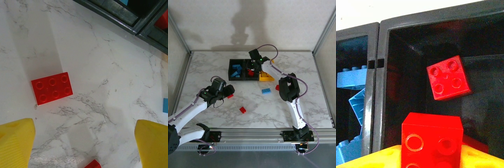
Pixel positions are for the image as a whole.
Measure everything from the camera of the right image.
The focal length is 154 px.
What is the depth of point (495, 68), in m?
0.155
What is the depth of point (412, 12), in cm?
20.1
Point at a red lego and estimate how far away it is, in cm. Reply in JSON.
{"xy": [431, 151], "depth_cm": 7.7}
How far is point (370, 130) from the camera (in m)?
0.112
